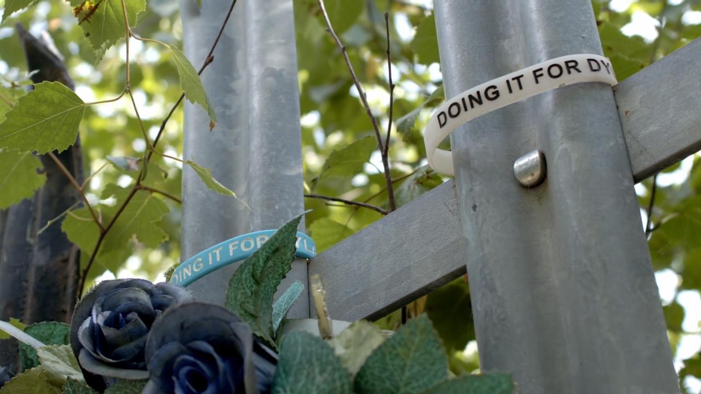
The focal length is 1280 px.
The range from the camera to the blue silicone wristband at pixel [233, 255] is 0.579 metres.
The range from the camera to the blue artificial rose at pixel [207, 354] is 0.467 metres.
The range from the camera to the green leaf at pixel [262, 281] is 0.511 metres.
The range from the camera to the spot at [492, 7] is 0.558 metres.
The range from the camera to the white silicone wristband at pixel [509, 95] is 0.510 metres.
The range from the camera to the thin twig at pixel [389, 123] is 0.748 metres.
